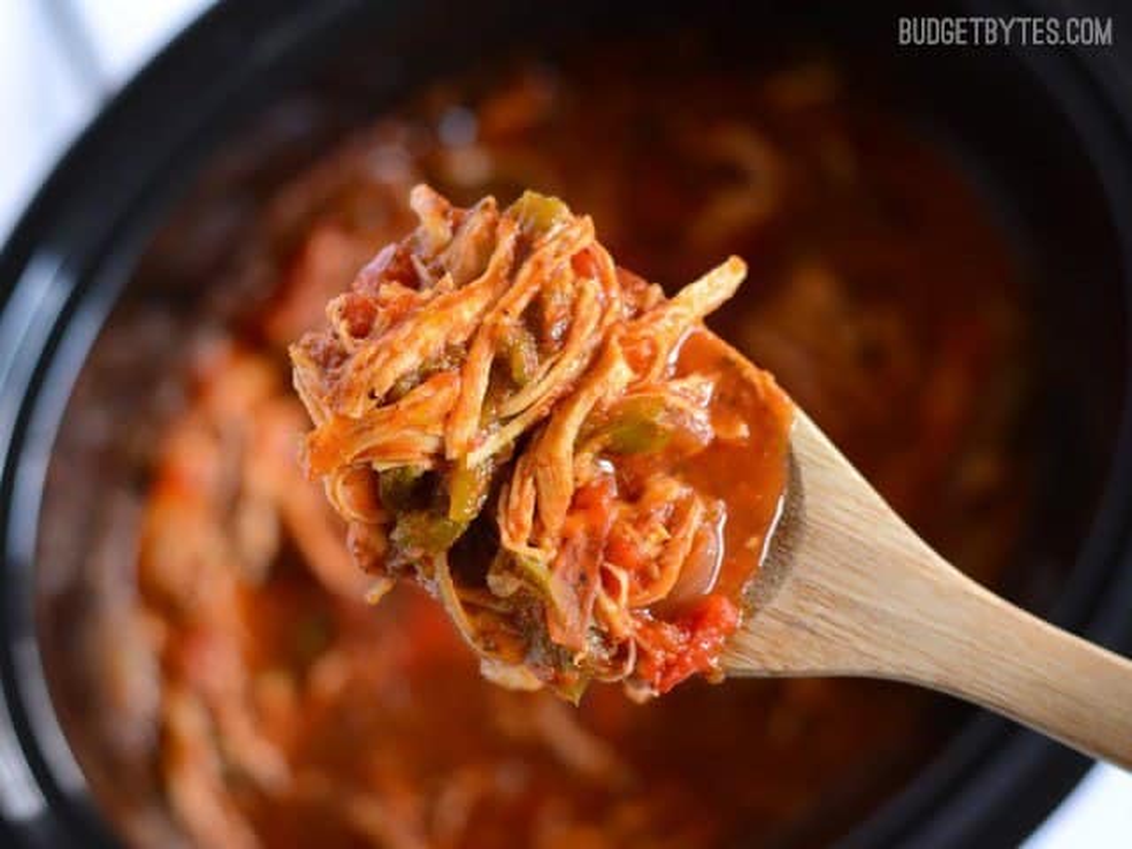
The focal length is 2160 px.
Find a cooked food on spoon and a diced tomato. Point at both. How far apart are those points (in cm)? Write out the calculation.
Cooked food on spoon: pixel (547, 444), depth: about 29.1 cm
Diced tomato: pixel (687, 642), depth: about 30.3 cm
Offset in the image plane: about 3.4 cm
Depth offset = 30.3 - 29.1 = 1.2 cm
Total distance = sqrt(offset in the image plane^2 + depth offset^2) = sqrt(3.4^2 + 1.2^2) = 3.6 cm
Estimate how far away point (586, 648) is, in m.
0.293
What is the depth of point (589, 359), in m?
0.295
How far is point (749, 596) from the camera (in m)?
0.310
